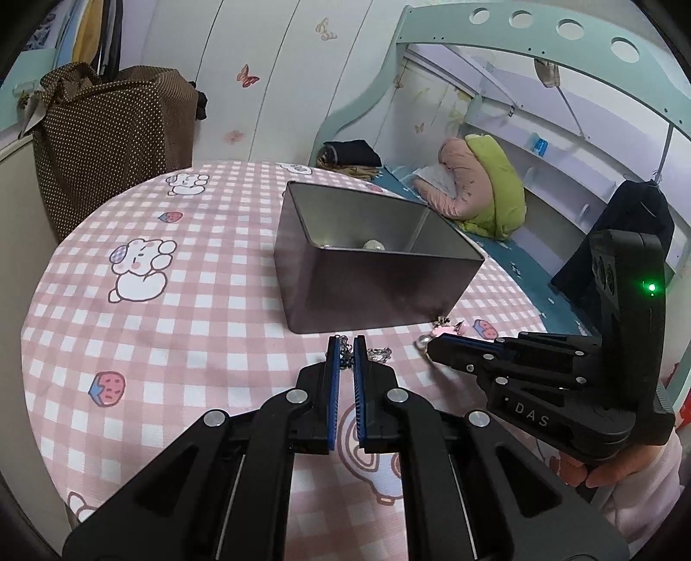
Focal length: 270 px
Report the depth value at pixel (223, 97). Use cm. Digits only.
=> 103.4
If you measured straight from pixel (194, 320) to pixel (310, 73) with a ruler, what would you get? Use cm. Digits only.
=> 151.8
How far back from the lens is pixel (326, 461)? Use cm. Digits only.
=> 10.9
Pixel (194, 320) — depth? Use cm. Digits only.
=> 14.9
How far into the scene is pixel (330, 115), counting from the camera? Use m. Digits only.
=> 1.355
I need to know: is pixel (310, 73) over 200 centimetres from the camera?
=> No
